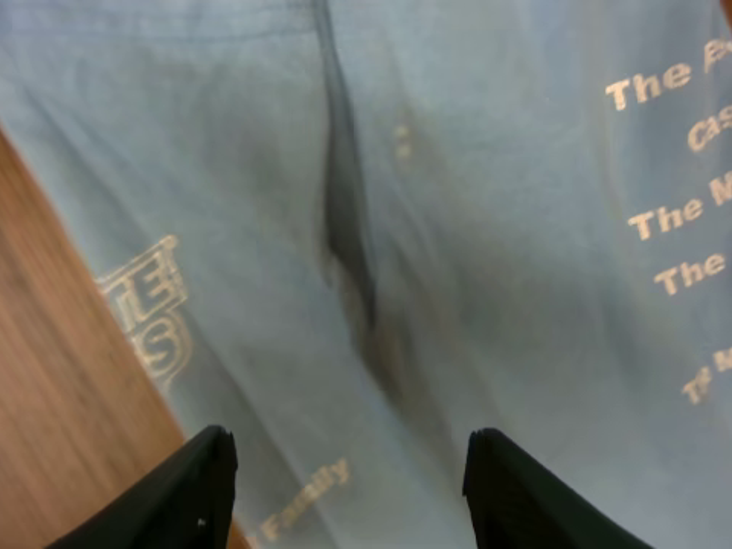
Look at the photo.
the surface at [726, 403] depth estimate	167 millimetres
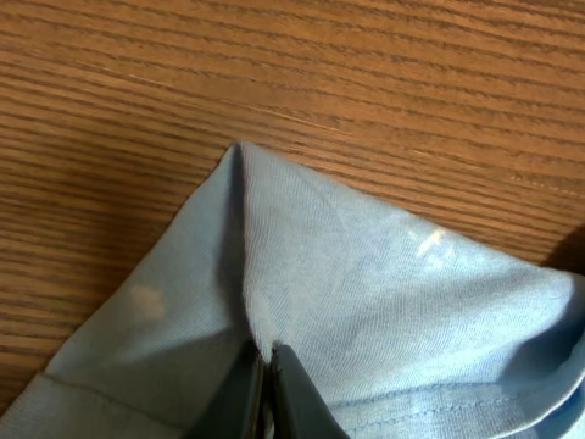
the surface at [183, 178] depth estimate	108 millimetres
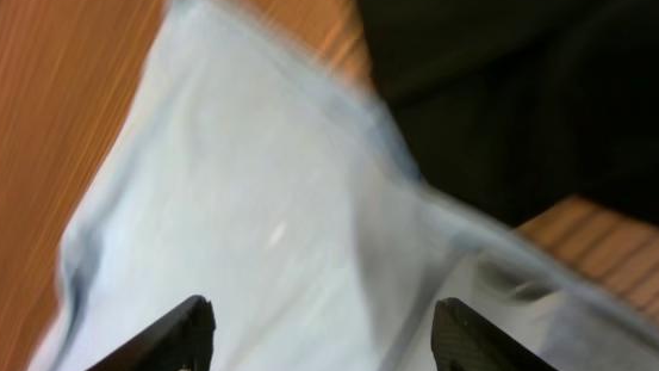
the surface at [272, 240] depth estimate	201 millimetres
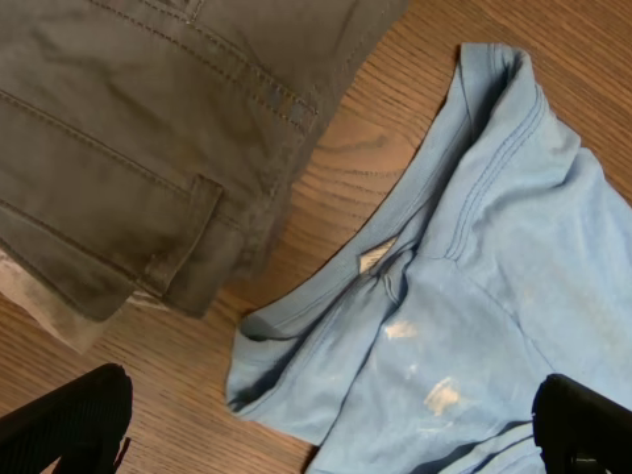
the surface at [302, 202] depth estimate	243 millimetres
